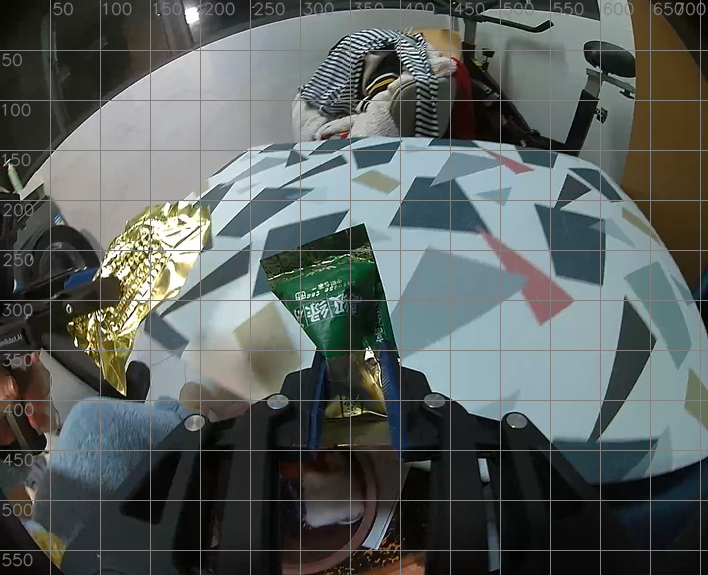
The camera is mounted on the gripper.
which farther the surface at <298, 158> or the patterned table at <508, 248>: The surface at <298, 158>.
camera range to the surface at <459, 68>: 0.644 meters.
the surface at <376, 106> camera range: 0.642 meters.
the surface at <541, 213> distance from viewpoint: 0.283 meters.
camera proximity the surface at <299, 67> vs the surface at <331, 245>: The surface at <331, 245>.
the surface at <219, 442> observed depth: 0.064 meters.
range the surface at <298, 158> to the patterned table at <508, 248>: 0.496 meters.
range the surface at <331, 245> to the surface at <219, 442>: 0.095 meters.
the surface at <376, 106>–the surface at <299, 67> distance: 0.622 meters.
